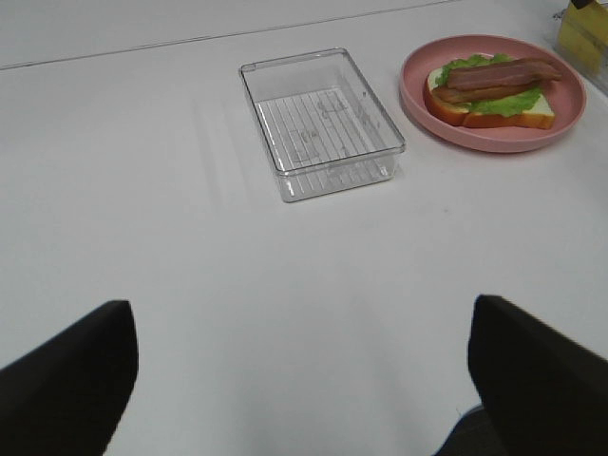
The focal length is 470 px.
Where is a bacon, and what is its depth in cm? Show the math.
Location: (520, 71)
Edges: (447, 82), (554, 67)
Size in pixels = √((554 − 447)² + (82 − 67)²) = 108 px
True size ≈ 13.4 cm
Depth = focal length × true size / size in pixels = 470 × 13.4 / 108 = 58.3 cm
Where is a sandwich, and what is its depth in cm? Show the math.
Location: (480, 90)
Edges: (424, 90), (542, 91)
Size in pixels = √((542 − 424)² + (91 − 90)²) = 118 px
True size ≈ 13.3 cm
Depth = focal length × true size / size in pixels = 470 × 13.3 / 118 = 53.0 cm
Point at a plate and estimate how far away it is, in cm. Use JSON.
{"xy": [566, 97], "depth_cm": 55.2}
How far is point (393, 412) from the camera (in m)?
0.341
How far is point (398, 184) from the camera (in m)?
0.491
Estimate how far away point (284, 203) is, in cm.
47.5
